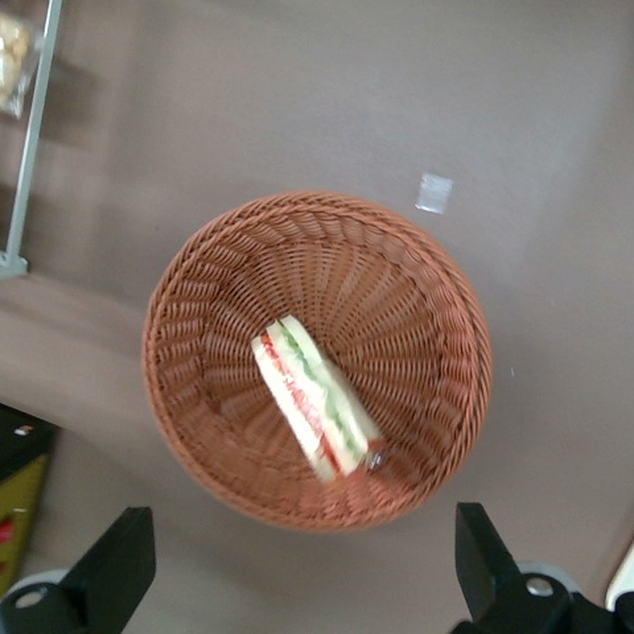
What forward advance puts the fingertips level with the sandwich at (313, 398), in inches? If something is missing from the image, reply "can't see it".
approx. 9.0 inches
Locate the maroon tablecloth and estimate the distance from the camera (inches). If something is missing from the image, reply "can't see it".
can't see it
